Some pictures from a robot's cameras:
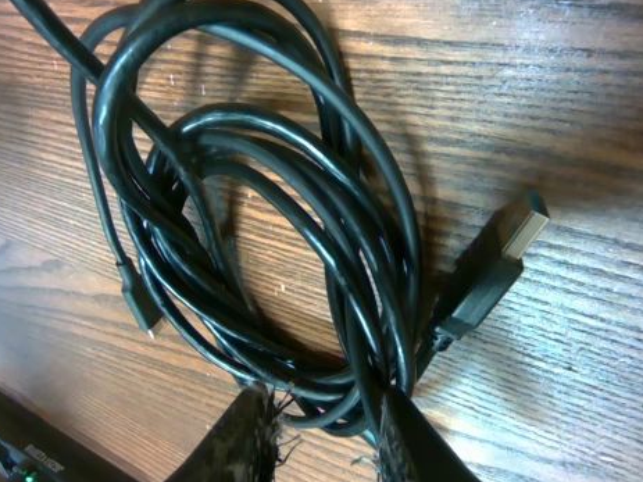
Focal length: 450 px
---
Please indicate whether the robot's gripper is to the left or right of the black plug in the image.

Left

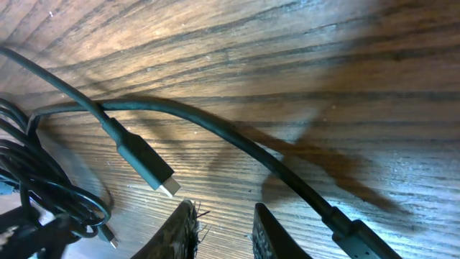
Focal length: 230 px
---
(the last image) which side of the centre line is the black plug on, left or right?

Left

